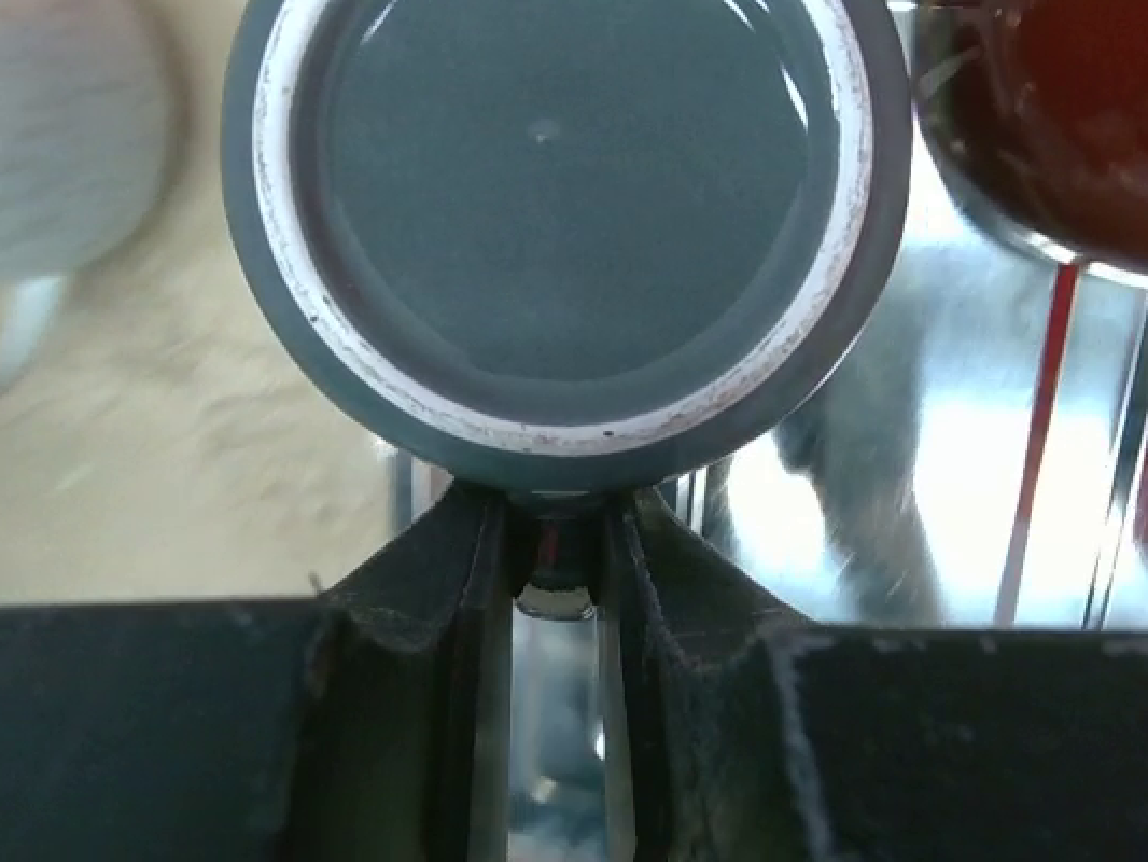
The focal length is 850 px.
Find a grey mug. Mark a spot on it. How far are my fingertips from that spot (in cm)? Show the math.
Where the fingertips would meet: at (558, 460), depth: about 14.9 cm
Grey mug: at (567, 154), depth: about 9.7 cm
Ahead = object depth - fingertip depth = 9.7 - 14.9 = -5.2 cm
Right of the fingertips: about 0.2 cm
Down from the fingertips: about -4.1 cm
Total distance = sqrt(ahead^2 + right^2 + down^2) = sqrt((-5.2)^2 + 0.2^2 + (-4.1)^2) = 6.6 cm
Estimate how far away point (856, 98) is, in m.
0.10
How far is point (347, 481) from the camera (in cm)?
26.5
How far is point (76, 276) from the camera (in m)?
0.27
